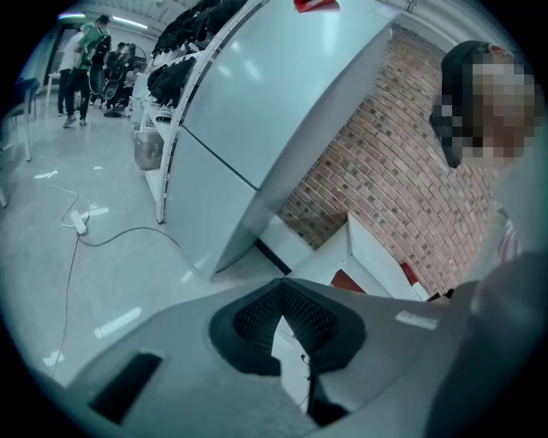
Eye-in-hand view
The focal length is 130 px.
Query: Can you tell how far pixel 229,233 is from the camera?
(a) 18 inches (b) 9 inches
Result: a
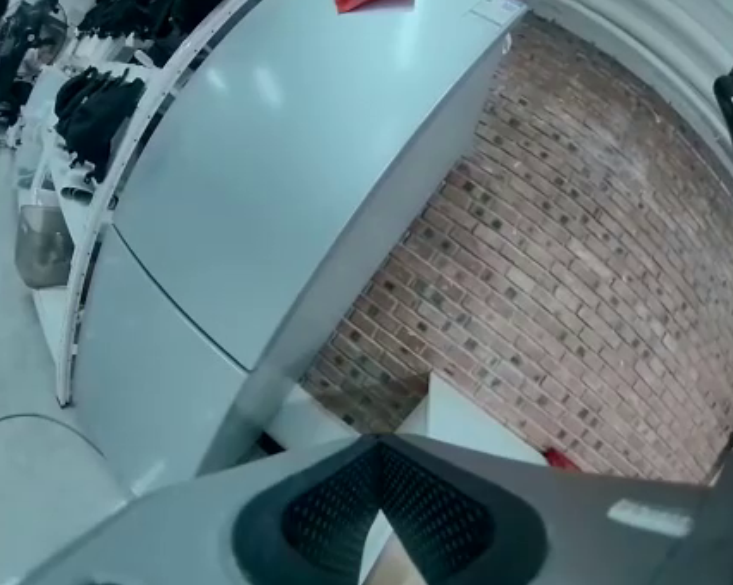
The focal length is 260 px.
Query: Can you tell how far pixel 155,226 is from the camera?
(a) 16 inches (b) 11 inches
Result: a
